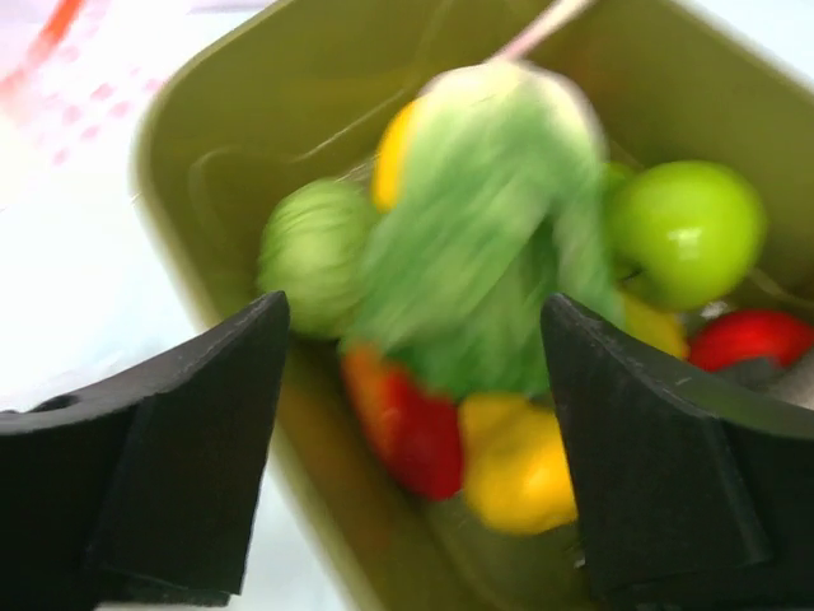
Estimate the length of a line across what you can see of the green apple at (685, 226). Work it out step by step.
Physical size ≈ 7.6 cm
Endpoints: (656, 167), (720, 296)
Size in pixels = √((720 - 656)² + (296 - 167)²) = 144 px
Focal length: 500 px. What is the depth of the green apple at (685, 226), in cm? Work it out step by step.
Distance from the camera = focal length · physical size / size in pixels = 500 · 7.6 / 144 = 26.4 cm
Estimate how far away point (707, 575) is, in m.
0.071
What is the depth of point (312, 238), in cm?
29.3
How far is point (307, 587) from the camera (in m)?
0.333
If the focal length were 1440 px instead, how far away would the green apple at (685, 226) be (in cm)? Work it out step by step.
Distance from the camera = focal length · physical size / size in pixels = 1440 · 7.6 / 144 = 76.0 cm
